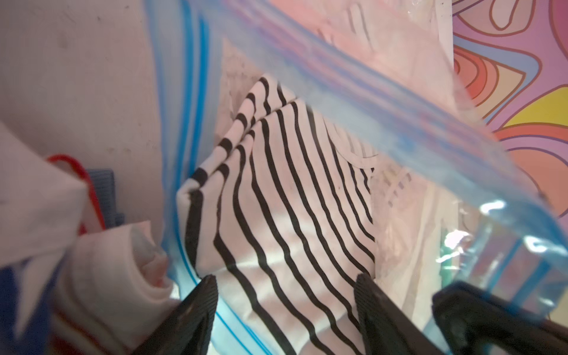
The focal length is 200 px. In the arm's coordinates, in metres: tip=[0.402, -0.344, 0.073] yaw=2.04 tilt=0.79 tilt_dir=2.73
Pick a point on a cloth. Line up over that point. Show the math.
Cloth: pixel (275, 200)
Where the gripper would land: (243, 256)
Error right in the image ≈ 0.028 m
Error up in the image ≈ 0.032 m
Image right, in the arm's axes = (cos(yaw), sin(yaw)) = (cos(2.04), sin(2.04)) = (-0.452, 0.892)
Image up, in the arm's axes = (-sin(yaw), cos(yaw)) = (-0.892, -0.452)
Move = error right × image right + error up × image up = 0.028 × (-0.452, 0.892) + 0.032 × (-0.892, -0.452) = (-0.041, 0.011) m
Goal = tip + move = (0.402, -0.344) + (-0.041, 0.011) = (0.361, -0.333) m
Length of the move = √((-0.041)² + 0.011²) = 0.042 m
Lined up before moving (within 0.02 m)? 0.042 ≥ 0.02, so no
